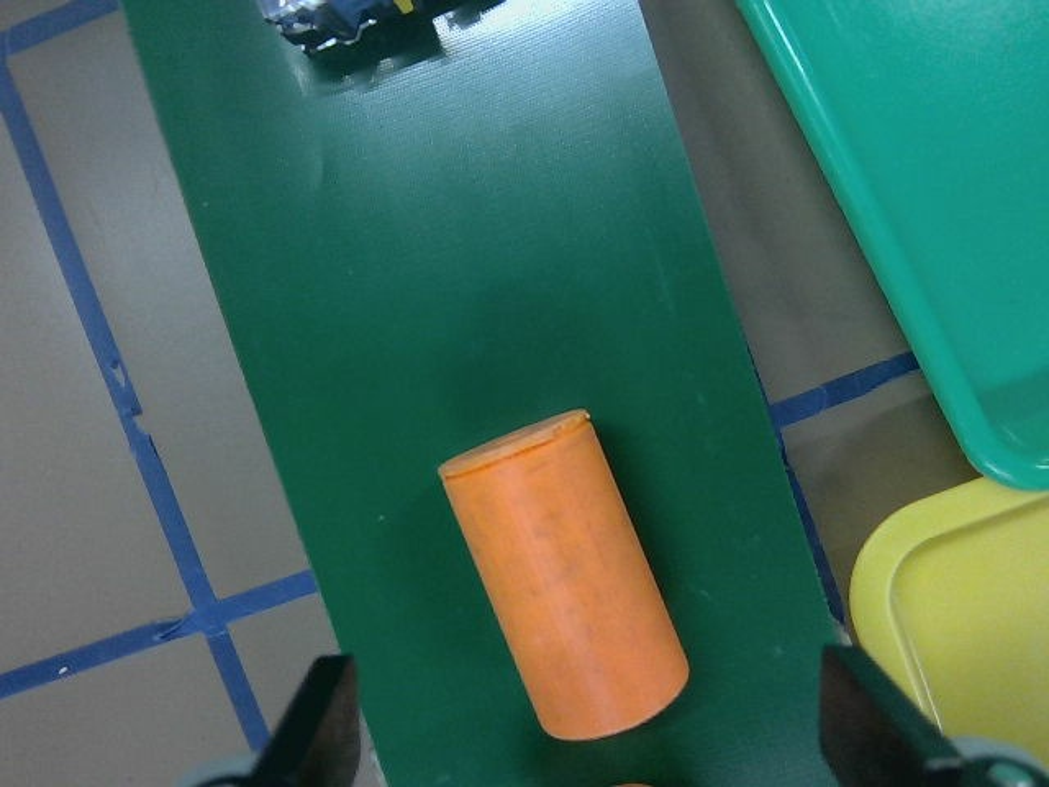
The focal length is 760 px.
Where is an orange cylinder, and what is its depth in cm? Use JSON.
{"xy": [541, 512], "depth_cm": 19.6}
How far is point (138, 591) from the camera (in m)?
0.314
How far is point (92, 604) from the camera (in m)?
0.315
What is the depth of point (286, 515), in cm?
30.9
